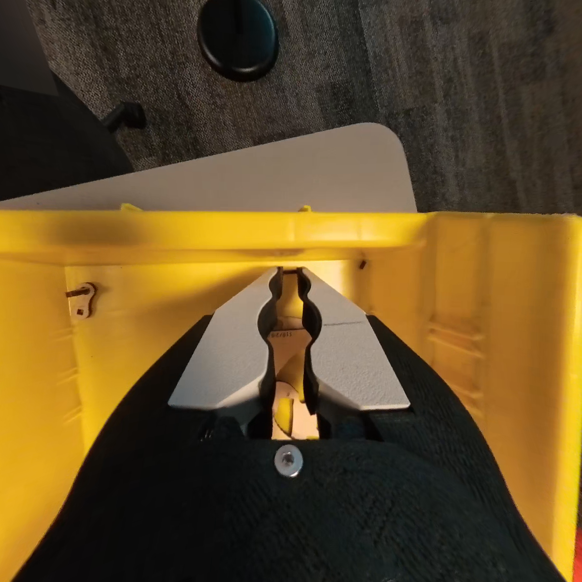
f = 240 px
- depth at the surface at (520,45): 899 millimeters.
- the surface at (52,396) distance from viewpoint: 126 millimeters.
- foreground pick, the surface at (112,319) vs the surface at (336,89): The surface at (112,319).
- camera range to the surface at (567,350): 71 millimeters.
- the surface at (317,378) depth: 71 millimeters.
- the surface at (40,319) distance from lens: 120 millimeters.
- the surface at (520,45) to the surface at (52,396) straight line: 1567 millimeters.
